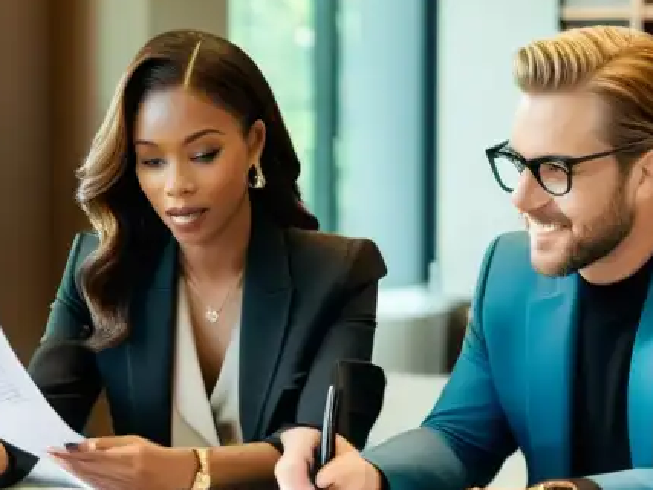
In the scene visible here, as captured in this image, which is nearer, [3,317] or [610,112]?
[610,112]

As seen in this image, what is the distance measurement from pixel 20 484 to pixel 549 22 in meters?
2.82

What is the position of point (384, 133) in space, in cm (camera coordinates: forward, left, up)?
(639, -22, 41)

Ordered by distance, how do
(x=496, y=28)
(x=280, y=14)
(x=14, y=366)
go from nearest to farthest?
(x=14, y=366), (x=496, y=28), (x=280, y=14)

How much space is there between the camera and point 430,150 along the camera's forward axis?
657 cm

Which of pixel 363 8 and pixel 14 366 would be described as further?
pixel 363 8

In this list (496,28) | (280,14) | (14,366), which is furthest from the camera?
(280,14)

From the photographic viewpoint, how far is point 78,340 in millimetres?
2646

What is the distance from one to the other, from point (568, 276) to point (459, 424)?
0.25 meters

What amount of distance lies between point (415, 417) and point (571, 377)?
2755 millimetres

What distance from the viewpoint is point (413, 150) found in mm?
6507

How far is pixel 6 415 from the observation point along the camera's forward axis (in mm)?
1888

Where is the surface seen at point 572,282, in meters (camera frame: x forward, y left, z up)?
(2.31, -0.33, -0.05)

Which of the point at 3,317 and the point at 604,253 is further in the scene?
the point at 3,317

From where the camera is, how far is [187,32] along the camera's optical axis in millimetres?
2584

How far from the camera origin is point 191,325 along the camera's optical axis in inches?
103

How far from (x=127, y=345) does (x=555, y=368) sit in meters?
0.68

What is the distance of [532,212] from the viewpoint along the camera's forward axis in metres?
2.20

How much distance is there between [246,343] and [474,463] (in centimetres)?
42

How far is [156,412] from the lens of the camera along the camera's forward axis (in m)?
2.56

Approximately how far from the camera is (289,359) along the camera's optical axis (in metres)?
2.54

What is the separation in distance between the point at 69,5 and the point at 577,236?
3137 mm

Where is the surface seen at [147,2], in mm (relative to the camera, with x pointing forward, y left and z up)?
(4858, 504, 681)
